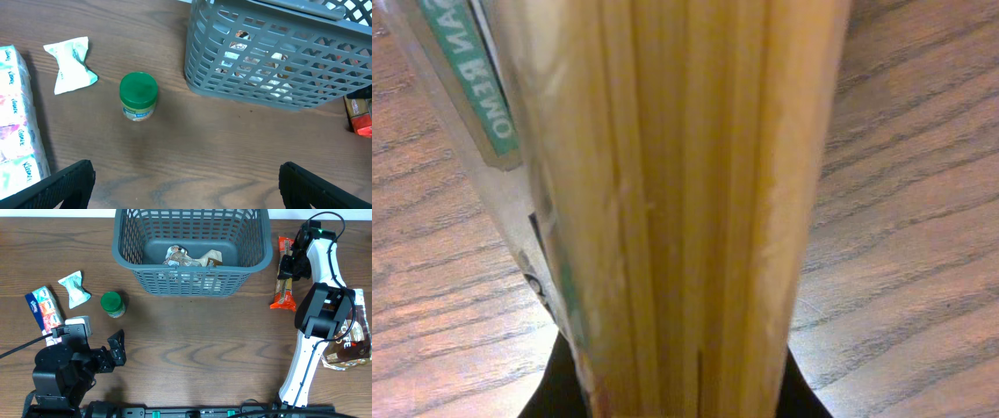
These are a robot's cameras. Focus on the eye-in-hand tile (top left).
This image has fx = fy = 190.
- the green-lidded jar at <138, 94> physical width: 0.06 m
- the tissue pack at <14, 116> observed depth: 0.29 m
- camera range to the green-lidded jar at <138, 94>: 0.32 m
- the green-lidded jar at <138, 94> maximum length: 0.10 m
